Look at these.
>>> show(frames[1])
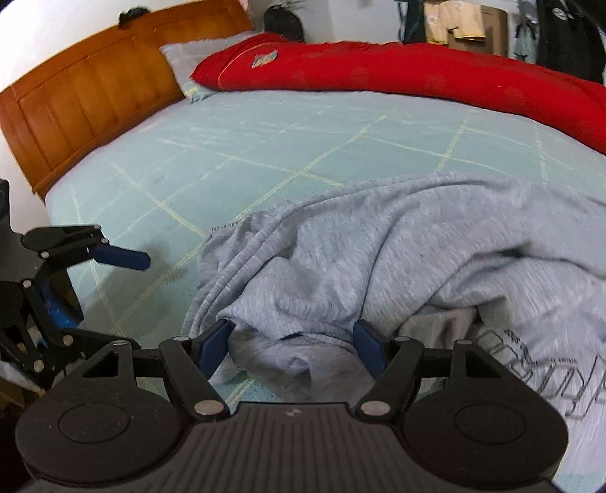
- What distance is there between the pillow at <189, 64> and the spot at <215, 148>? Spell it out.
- ninety-three centimetres
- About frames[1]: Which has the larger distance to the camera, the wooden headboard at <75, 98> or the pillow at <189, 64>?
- the pillow
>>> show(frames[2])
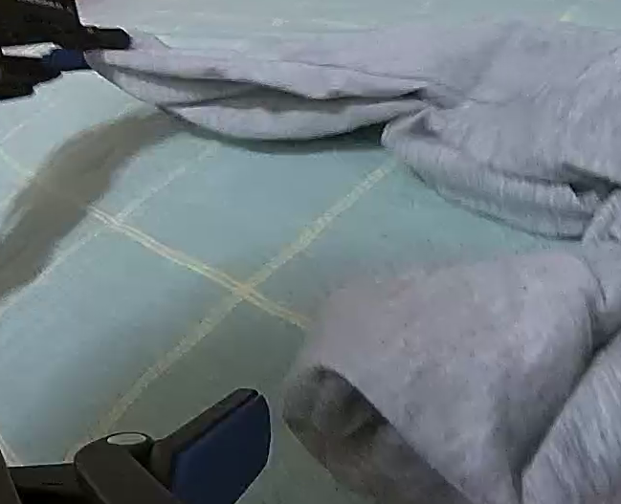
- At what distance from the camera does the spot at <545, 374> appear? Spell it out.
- sixteen centimetres
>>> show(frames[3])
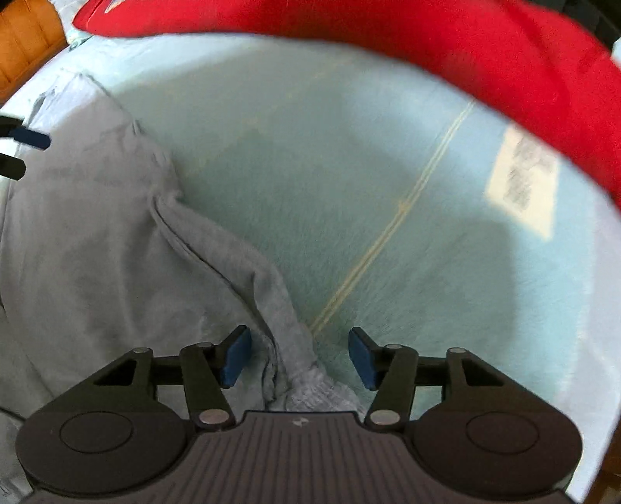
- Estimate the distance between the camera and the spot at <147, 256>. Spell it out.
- eighteen centimetres
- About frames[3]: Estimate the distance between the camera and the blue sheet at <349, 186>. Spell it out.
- twenty-two centimetres
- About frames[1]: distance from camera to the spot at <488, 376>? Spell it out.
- eight centimetres
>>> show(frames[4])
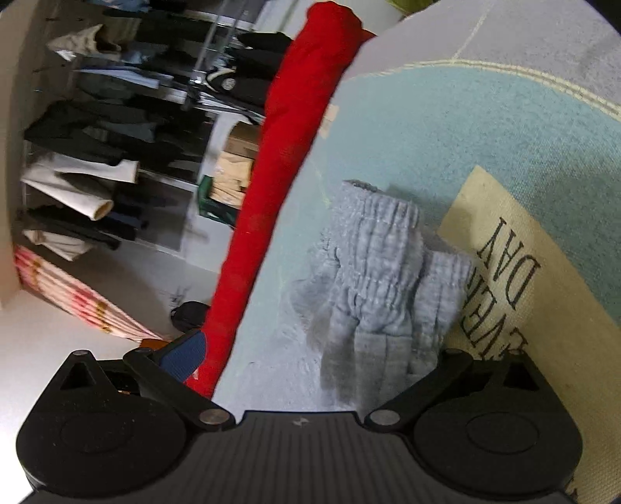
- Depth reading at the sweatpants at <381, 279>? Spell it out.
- eleven centimetres
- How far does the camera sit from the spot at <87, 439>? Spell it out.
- five centimetres
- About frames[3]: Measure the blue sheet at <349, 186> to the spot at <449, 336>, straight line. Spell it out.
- thirteen centimetres
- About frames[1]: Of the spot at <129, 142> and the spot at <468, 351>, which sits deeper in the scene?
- the spot at <129, 142>
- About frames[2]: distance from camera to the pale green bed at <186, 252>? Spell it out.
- forty-two centimetres
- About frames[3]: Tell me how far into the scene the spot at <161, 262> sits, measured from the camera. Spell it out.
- eighteen centimetres
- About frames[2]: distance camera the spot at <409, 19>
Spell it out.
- sixty-four centimetres
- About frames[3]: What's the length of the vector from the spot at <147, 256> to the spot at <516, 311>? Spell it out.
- twenty-seven centimetres
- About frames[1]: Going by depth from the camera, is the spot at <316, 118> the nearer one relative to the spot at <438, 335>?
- no
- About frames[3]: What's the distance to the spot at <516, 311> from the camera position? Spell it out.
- seventeen centimetres
